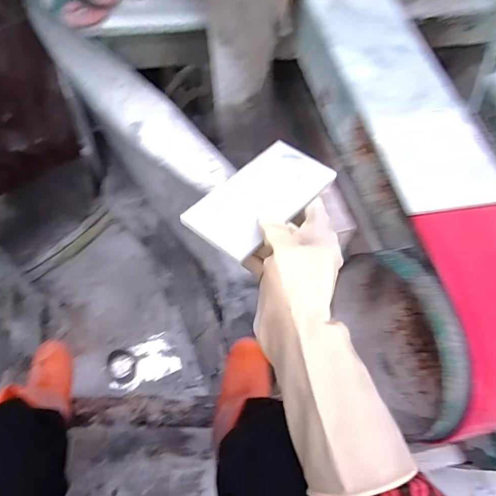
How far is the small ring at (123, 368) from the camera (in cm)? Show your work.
Edge pixels: (122, 348), (122, 384)
True span: about 10.4 cm
Apparent span = 384 - 348 = 36 px
Focal length: about 370 px
Depth = focal length * true span / apparent span = 370 * 10.4 / 36 = 106.9 cm
